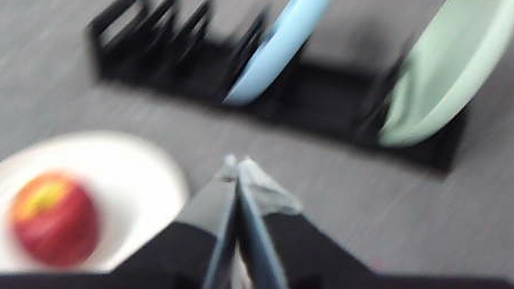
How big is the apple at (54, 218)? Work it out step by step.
True size ≈ 7.4 cm
Opposite edges: (23, 187), (90, 254)
Apparent size = √((90 − 23)² + (254 − 187)²) = 95 px
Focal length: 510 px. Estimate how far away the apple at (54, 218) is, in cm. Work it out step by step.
Distance from the camera = focal length × true size ÷ apparent size = 510 × 7.4 ÷ 95 = 39.7 cm
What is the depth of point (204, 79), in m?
0.597
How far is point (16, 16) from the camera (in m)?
0.717
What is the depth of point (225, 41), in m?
0.639
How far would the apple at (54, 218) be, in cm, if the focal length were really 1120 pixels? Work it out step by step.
Distance from the camera = focal length × true size ÷ apparent size = 1120 × 7.4 ÷ 95 = 87.2 cm
